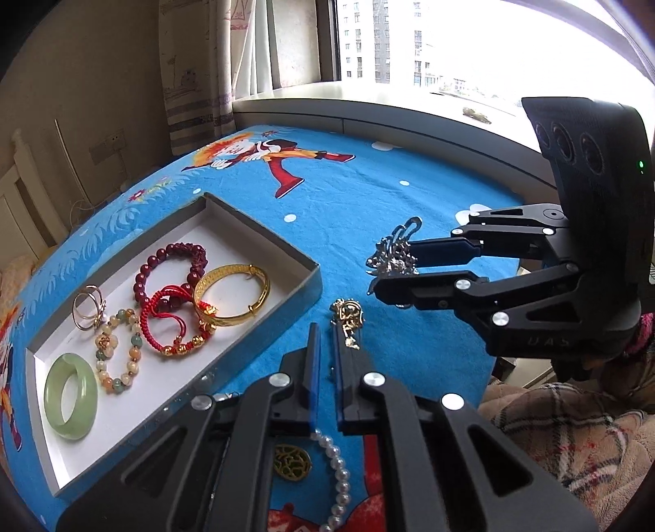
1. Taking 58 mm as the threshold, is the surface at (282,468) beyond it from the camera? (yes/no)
yes
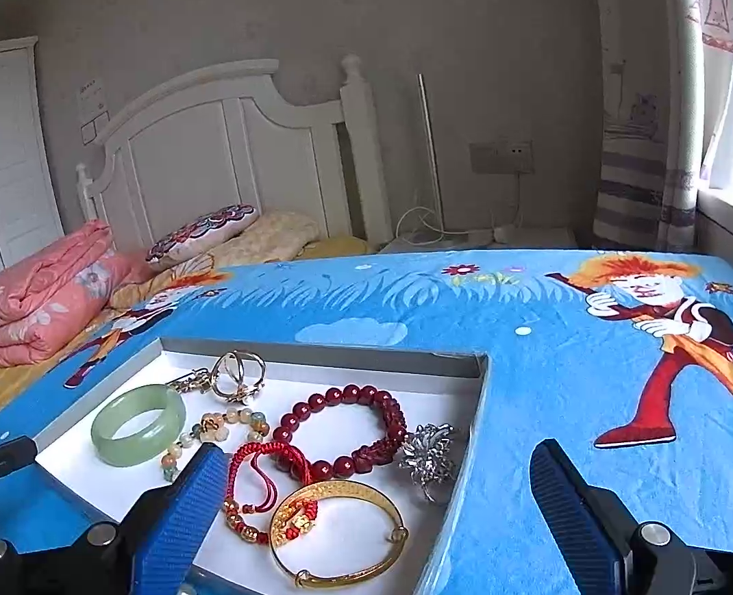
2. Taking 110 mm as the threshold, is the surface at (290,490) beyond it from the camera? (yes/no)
yes
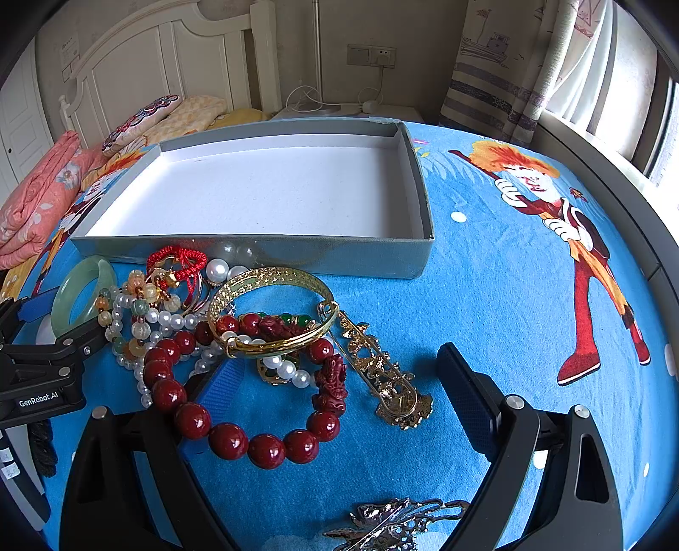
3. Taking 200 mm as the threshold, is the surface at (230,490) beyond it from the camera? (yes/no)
no
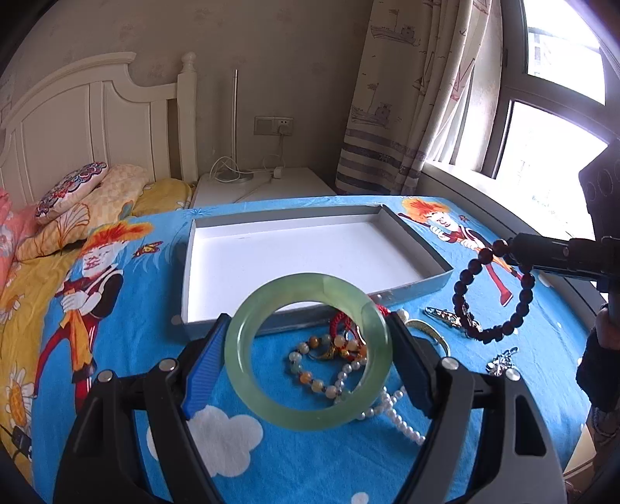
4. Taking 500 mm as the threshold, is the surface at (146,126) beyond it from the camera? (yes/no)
yes
